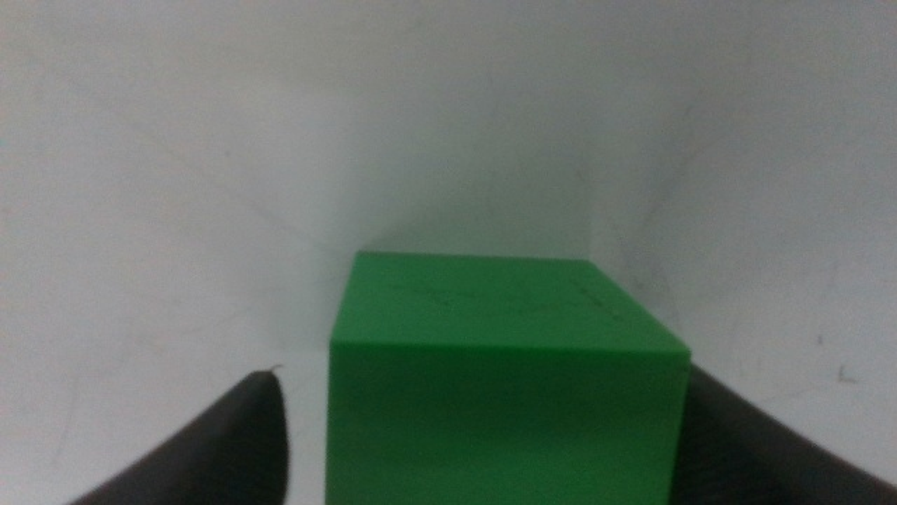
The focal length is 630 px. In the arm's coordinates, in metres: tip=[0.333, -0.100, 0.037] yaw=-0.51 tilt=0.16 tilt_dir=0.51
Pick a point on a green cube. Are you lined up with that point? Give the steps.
Green cube: at (509, 372)
Going straight down, the gripper lands at: (475, 408)
Offset right in the image ≈ 0.002 m
Offset up in the image ≈ 0.016 m
Image right, in the arm's axes = (cos(yaw), sin(yaw)) = (cos(-0.51), sin(-0.51)) = (0.873, -0.488)
Image up, in the arm's axes = (-sin(yaw), cos(yaw)) = (0.488, 0.873)
Move = offset right · image right + offset up · image up = 0.002 · (0.873, -0.488) + 0.016 · (0.488, 0.873) = (0.010, 0.013) m
Goal = tip + move = (0.333, -0.100) + (0.010, 0.013) = (0.343, -0.087) m
Distance to move = √(0.010² + 0.013²) = 0.016 m
Lined up (within 0.02 m)? 0.016 < 0.02, so yes
